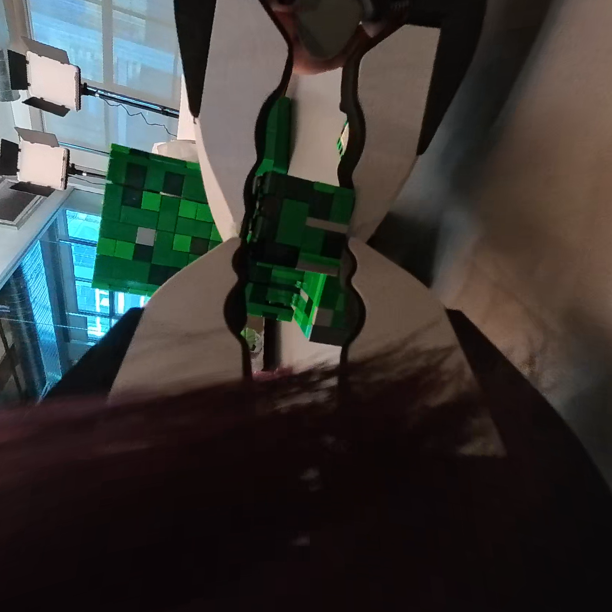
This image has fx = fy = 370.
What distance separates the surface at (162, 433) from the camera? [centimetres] Roughly 7 cm
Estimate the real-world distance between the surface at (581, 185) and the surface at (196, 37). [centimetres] Roughly 13 cm
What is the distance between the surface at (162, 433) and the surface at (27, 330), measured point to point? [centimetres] Roughly 565 cm
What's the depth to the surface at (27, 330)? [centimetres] Roughly 450 cm
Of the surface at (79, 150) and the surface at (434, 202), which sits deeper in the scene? The surface at (79, 150)
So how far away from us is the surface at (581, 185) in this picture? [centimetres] Roughly 10 cm
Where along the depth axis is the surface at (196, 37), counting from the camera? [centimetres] Roughly 11 cm
